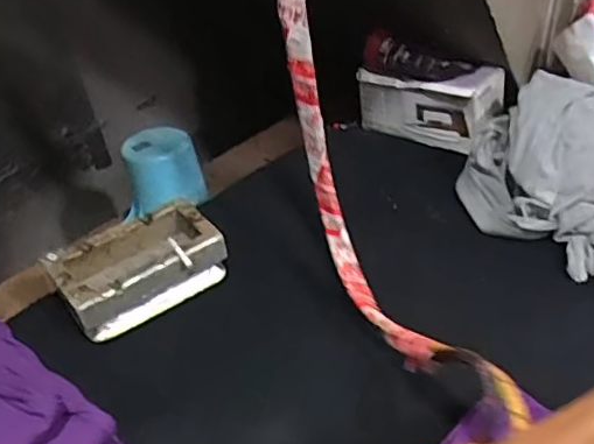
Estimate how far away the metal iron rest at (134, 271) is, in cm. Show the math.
Edge pixels: (67, 304), (219, 230)
Actual size ≈ 24.4 cm
Size in pixels = √((219 - 67)² + (304 - 230)²) = 169 px
Focal length ≈ 650 px
Distance = focal length × actual size / size in pixels = 650 × 24.4 / 169 = 93.8 cm
